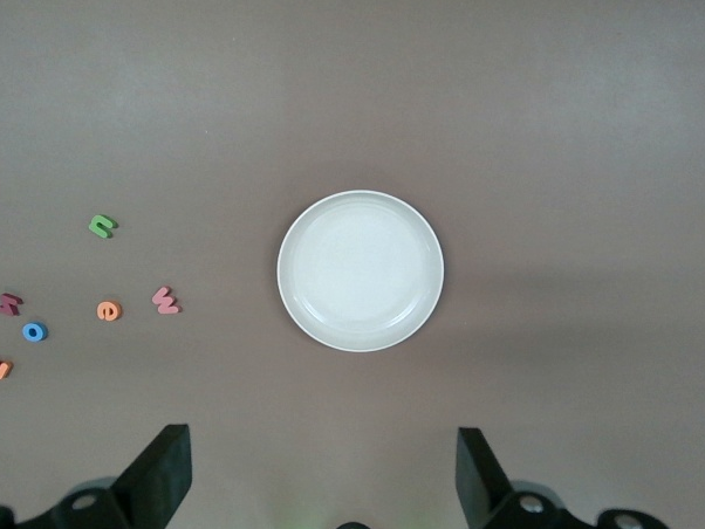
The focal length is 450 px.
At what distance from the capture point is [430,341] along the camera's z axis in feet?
1.919

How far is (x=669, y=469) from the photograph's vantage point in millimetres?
626

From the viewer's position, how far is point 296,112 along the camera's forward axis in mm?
525

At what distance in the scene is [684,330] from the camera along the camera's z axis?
1.911 ft

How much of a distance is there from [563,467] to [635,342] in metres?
0.202

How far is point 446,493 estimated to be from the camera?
63.5 cm

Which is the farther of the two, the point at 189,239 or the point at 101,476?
the point at 101,476

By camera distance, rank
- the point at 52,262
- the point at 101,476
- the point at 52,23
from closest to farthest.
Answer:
the point at 52,23 < the point at 52,262 < the point at 101,476

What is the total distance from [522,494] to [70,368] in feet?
2.104

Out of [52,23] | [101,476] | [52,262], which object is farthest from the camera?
[101,476]

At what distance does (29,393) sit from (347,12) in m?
0.627

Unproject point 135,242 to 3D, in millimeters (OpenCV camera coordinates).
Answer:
(-266, -26, 557)

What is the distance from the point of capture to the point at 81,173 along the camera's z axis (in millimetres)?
539

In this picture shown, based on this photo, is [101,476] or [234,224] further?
[101,476]

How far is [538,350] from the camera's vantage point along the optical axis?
1.927ft

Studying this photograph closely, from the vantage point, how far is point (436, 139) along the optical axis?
532 mm

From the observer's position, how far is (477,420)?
60.9 centimetres

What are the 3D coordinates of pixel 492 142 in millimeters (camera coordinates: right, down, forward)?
(165, -144, 532)

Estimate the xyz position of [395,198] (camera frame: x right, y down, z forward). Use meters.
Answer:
(0.049, -0.076, 0.526)

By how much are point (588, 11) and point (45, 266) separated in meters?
0.707

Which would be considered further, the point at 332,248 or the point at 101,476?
the point at 101,476

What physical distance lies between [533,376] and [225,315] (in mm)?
412

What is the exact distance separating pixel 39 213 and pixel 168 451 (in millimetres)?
542
